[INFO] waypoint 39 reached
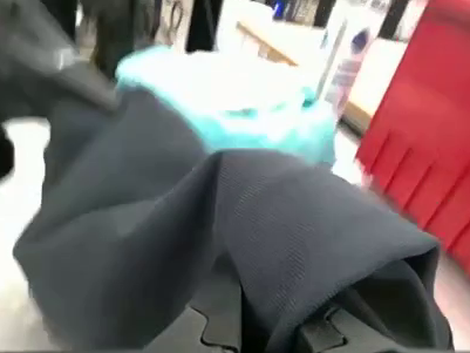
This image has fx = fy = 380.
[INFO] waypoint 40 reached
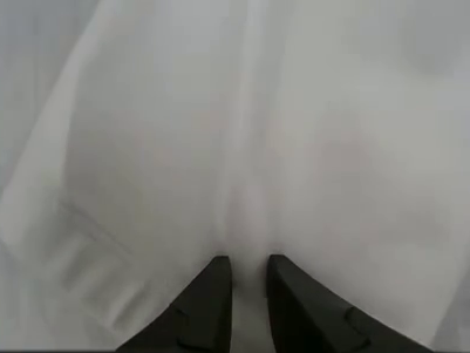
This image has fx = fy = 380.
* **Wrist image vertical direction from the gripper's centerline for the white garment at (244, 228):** Up
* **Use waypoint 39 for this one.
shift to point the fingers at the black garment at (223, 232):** Left by 0.3 inches, up by 0.7 inches
